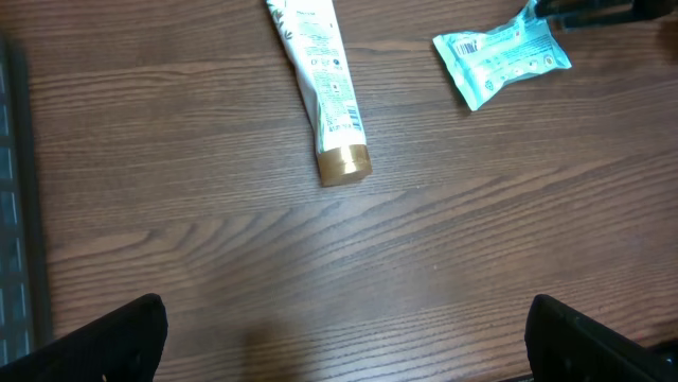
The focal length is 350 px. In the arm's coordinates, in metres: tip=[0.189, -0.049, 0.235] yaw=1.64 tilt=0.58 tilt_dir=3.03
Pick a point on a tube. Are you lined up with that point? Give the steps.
Tube: at (304, 17)
Spot straight below the gripper: (309, 255)
Gap right in the picture ≈ -0.011 m
Gap up in the picture ≈ 0.227 m
Picture right, in the arm's axes = (cos(yaw), sin(yaw)) = (cos(1.64), sin(1.64)) = (-0.069, 0.998)
Picture up, in the arm's axes = (-sin(yaw), cos(yaw)) = (-0.998, -0.069)
Move = gap right × picture right + gap up × picture up = -0.011 × (-0.069, 0.998) + 0.227 × (-0.998, -0.069) = (-0.226, -0.027) m
Target = tip + move = (0.189, -0.049) + (-0.226, -0.027) = (-0.037, -0.076) m
Length of the move = √((-0.226)² + (-0.027)²) = 0.228 m
Lined up (within 0.02 m)? 0.228 ≥ 0.02, so no
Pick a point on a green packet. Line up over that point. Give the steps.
Green packet: at (493, 58)
Spot straight below the gripper: (309, 255)
Gap right in the picture ≈ 0.184 m
Gap up in the picture ≈ 0.203 m
Picture right, in the arm's axes = (cos(yaw), sin(yaw)) = (cos(1.64), sin(1.64)) = (-0.069, 0.998)
Picture up, in the arm's axes = (-sin(yaw), cos(yaw)) = (-0.998, -0.069)
Move = gap right × picture right + gap up × picture up = 0.184 × (-0.069, 0.998) + 0.203 × (-0.998, -0.069) = (-0.215, 0.170) m
Target = tip + move = (0.189, -0.049) + (-0.215, 0.170) = (-0.026, 0.121) m
Length of the move = √((-0.215)² + 0.170²) = 0.274 m
Lined up already (within 0.02 m)? 0.274 ≥ 0.02, so no
